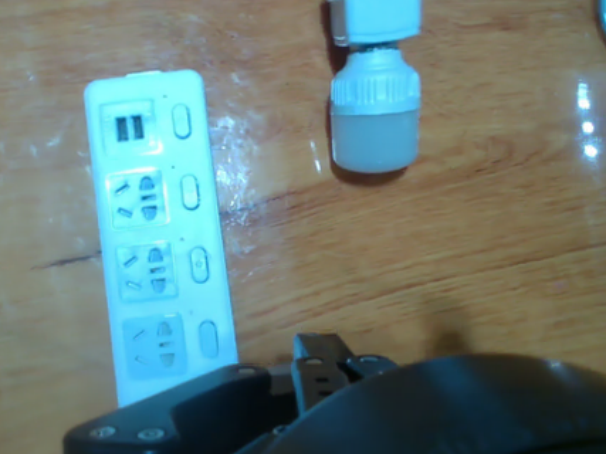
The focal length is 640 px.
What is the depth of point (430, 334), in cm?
39.4
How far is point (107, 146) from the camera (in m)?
0.371
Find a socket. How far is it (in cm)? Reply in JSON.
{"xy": [145, 261], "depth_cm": 36.5}
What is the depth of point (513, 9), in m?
0.415
